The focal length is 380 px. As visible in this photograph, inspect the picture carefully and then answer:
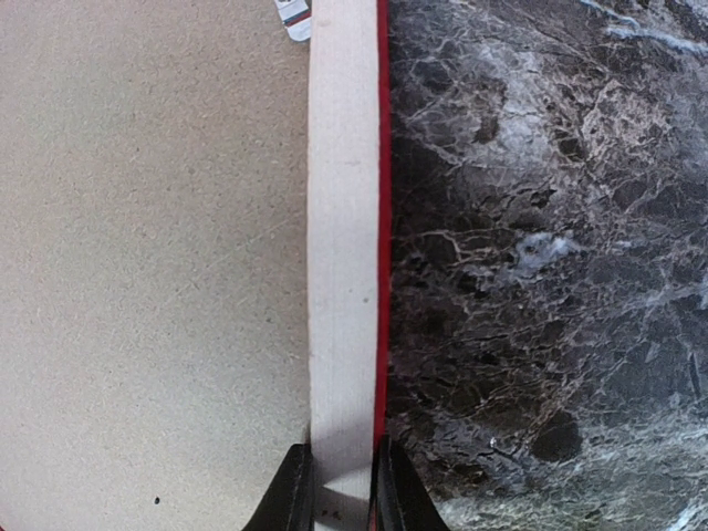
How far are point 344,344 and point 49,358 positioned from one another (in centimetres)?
12.3

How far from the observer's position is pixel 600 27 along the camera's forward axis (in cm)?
7.6

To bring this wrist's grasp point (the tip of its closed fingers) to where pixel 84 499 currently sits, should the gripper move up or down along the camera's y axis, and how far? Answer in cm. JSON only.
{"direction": "down", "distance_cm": 5.5}

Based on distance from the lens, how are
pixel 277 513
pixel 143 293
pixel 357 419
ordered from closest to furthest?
pixel 277 513 < pixel 357 419 < pixel 143 293

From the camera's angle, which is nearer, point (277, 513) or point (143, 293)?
point (277, 513)

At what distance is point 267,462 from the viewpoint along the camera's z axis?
0.102 meters

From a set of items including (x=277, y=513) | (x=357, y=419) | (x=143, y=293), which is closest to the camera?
(x=277, y=513)

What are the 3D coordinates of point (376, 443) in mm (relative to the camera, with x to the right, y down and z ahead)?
(8, 43, 85)

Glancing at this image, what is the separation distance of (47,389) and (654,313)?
0.216m

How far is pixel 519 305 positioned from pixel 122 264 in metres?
0.115

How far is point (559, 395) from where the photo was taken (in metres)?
0.089

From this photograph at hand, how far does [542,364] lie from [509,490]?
0.138 ft

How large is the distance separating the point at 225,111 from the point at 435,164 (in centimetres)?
5.8

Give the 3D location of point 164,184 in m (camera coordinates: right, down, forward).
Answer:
(-0.052, -0.024, 0.099)

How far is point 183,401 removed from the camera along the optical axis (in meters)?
0.104

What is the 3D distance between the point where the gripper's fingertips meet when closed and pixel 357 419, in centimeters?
2.1

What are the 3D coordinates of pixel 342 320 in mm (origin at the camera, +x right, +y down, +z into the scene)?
(0, 11, 80)

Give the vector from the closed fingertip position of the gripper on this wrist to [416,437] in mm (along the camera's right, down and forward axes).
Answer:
(20, -3, 6)

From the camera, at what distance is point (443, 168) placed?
0.301 feet

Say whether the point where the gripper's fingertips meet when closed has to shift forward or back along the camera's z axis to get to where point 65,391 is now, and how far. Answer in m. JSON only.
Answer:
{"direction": "forward", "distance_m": 0.021}

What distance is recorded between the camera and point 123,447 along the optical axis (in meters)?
0.111

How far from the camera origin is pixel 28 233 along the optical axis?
11.2 centimetres

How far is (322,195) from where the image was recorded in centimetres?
7.8

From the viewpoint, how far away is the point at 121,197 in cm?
10.2

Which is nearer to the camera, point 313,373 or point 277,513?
point 277,513

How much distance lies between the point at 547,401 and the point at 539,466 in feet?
0.072
